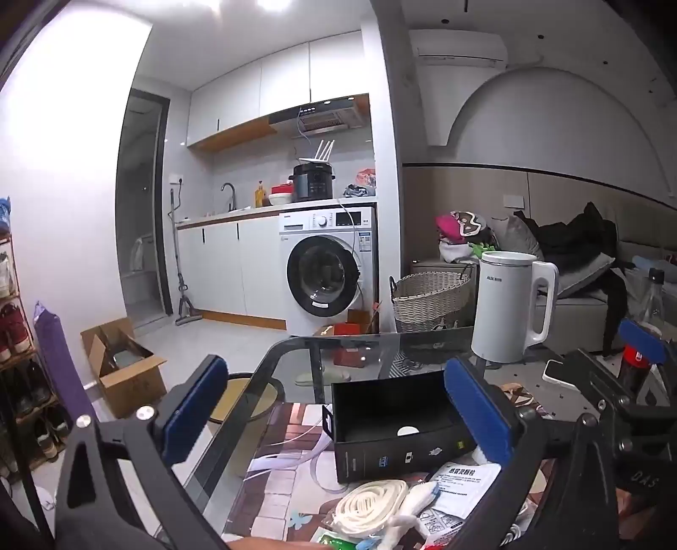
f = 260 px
**The point at column 202, row 322 is it farther from camera than the point at column 329, row 151? Reply YES or NO.**
YES.

**How far away from the viewer does the point at column 261, row 68 sit (metres)? A rough figure will do. Answer in a sentence.**
The distance from the camera to the point at column 261, row 68 is 1.6 m.

**Roughly how far is the point at column 345, row 251 from the point at column 261, row 68 in the actual scene (metres)? A rough figure will do. Answer in a sentence.**
The point at column 261, row 68 lies at a distance from the point at column 345, row 251 of about 1.9 m.

**Tell me the distance from the camera to the point at column 251, row 401. (Unit: metres) A rough figure will do. Answer in a sentence.**
The point at column 251, row 401 appears at a camera distance of 0.4 m.

**Please tell me the depth of the point at column 304, row 309 as seen from the camera. (Unit: metres) A rough figure will do. Answer in a sentence.**
The point at column 304, row 309 appears at a camera distance of 1.6 m.

**Distance of the point at column 254, row 360 relative to the point at column 202, row 322 (metres)? A rough figure will do. Answer in a sentence.**
The direct distance between the point at column 202, row 322 and the point at column 254, row 360 works out to 0.9 m.

**What's the depth to the point at column 345, row 251 (metres)? A rough figure will do. Answer in a sentence.**
Relative to the camera, the point at column 345, row 251 sits at a depth of 1.4 m.

